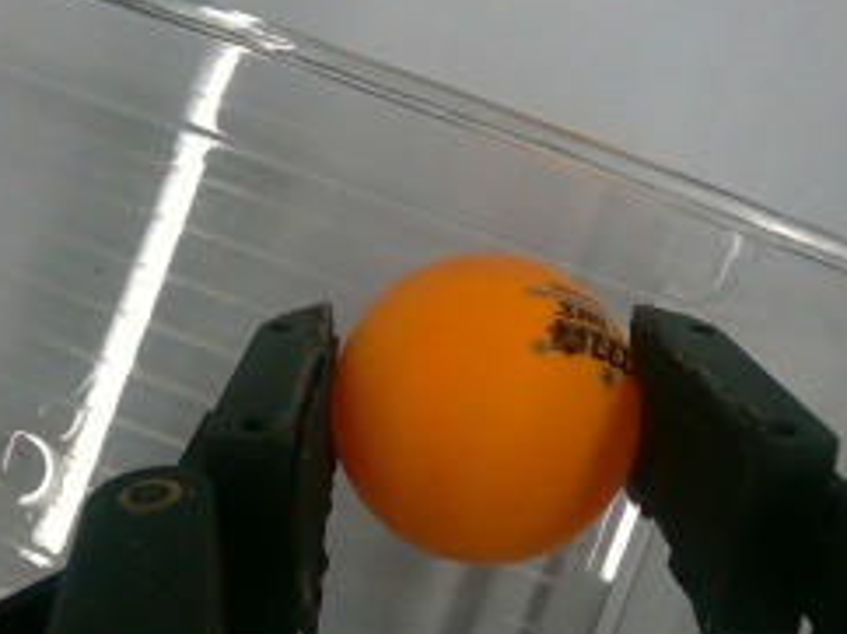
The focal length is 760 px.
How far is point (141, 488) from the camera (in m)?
0.068
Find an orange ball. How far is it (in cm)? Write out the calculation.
Pixel: (484, 390)
Edges: (486, 257), (486, 562)
Apparent span = 562 - 257 = 305 px
Real span ≈ 3.3 cm
Depth = focal length × real span / apparent span = 760 × 3.3 / 305 = 8.2 cm
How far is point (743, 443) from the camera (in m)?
0.069
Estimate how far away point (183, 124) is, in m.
0.158
